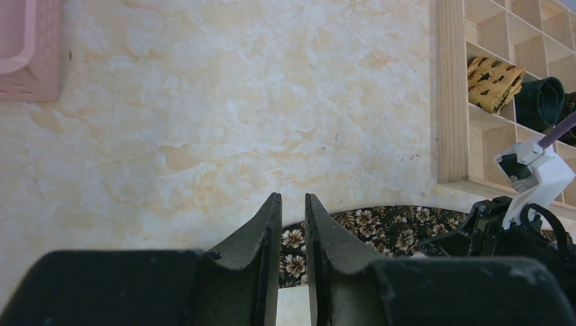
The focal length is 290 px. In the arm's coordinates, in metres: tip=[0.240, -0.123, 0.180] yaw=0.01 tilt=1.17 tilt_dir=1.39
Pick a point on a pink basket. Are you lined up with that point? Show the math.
Pink basket: pixel (28, 16)
Going straight down, the gripper lands at: (225, 221)
Error right in the picture ≈ -0.154 m
Error up in the picture ≈ 0.122 m
Picture right, in the arm's axes = (cos(yaw), sin(yaw)) = (cos(0.01), sin(0.01)) = (1.000, 0.010)
Picture up, in the arm's axes = (-sin(yaw), cos(yaw)) = (-0.010, 1.000)
Move = error right × picture right + error up × picture up = -0.154 × (1.000, 0.010) + 0.122 × (-0.010, 1.000) = (-0.155, 0.120) m
New position = tip + move = (0.240, -0.123) + (-0.155, 0.120) = (0.085, -0.003) m
Length of the move = √((-0.155)² + 0.120²) = 0.196 m
Lined up (within 0.02 m)? 0.196 ≥ 0.02, so no
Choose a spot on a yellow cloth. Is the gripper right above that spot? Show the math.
Yellow cloth: pixel (494, 76)
Going straight down, the gripper lands at: (225, 221)
Error right in the picture ≈ 0.374 m
Error up in the picture ≈ 0.217 m
Picture right, in the arm's axes = (cos(yaw), sin(yaw)) = (cos(0.01), sin(0.01)) = (1.000, 0.010)
Picture up, in the arm's axes = (-sin(yaw), cos(yaw)) = (-0.010, 1.000)
Move = error right × picture right + error up × picture up = 0.374 × (1.000, 0.010) + 0.217 × (-0.010, 1.000) = (0.372, 0.221) m
New position = tip + move = (0.240, -0.123) + (0.372, 0.221) = (0.612, 0.098) m
Length of the move = √(0.372² + 0.221²) = 0.433 m
Lined up (within 0.02 m)? 0.433 ≥ 0.02, so no
